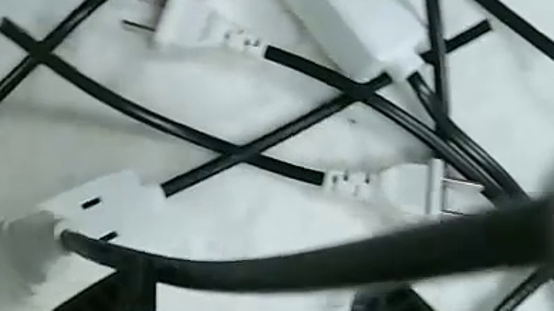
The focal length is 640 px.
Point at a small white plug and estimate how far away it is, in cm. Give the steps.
Pixel: (406, 188)
Edge pixels: (351, 197), (474, 183)
Span in pixels = sqrt((474 - 351)^2 + (197 - 183)^2) = 124 px
True span: about 4.2 cm
Depth = focal length * true span / span in pixels = 640 * 4.2 / 124 = 21.7 cm
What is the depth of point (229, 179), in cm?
22.6
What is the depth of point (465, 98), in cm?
23.3
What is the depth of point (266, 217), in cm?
22.3
